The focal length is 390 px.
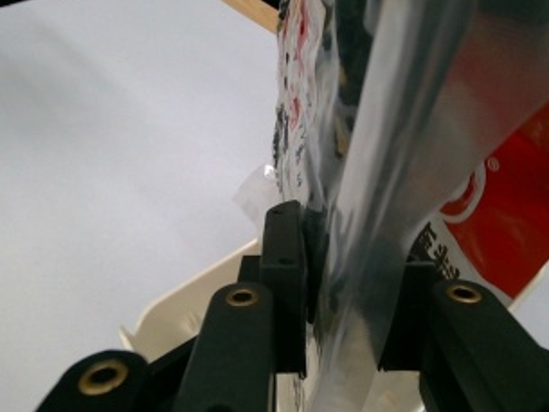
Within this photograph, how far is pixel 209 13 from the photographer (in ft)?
1.88

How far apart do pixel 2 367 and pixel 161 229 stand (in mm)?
143

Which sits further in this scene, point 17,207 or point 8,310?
point 17,207

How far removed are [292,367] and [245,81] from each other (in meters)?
0.44

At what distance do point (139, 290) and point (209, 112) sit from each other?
0.22 meters

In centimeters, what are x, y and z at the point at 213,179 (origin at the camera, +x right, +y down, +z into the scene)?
(-5.8, -2.6, 38.2)

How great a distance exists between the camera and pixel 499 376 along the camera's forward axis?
0.168 feet

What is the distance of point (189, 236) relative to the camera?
341mm

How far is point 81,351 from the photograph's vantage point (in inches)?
11.10

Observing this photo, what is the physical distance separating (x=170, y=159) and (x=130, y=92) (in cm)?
11.8

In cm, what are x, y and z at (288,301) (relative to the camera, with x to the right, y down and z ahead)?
(0.3, 1.9, 7.8)

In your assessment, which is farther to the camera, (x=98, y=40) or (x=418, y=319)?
(x=98, y=40)

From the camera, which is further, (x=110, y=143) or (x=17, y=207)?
(x=110, y=143)

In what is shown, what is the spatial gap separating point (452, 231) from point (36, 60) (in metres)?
0.51

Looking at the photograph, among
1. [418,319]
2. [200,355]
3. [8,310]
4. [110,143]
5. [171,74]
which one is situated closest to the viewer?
[200,355]

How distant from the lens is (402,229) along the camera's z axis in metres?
0.06

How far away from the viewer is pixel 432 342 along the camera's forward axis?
0.07m

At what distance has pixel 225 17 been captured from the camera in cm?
56.8

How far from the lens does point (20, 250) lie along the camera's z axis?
0.33m

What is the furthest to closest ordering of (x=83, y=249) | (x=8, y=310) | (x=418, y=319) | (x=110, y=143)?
(x=110, y=143)
(x=83, y=249)
(x=8, y=310)
(x=418, y=319)

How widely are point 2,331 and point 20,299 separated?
0.081 feet

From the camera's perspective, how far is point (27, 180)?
371 millimetres

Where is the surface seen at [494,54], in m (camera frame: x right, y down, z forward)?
(0.028, -0.019, 0.048)
